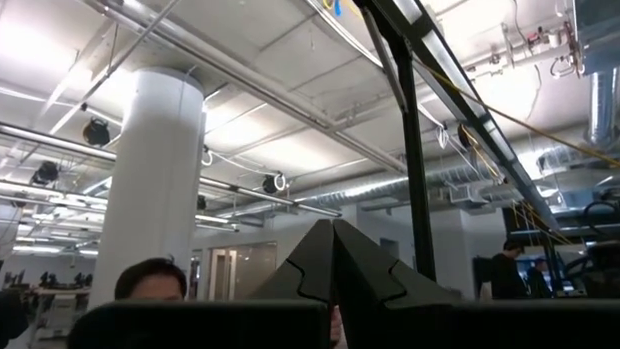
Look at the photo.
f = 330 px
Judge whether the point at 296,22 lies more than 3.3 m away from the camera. nope
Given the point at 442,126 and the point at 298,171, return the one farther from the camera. point at 298,171
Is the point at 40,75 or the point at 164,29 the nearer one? point at 164,29
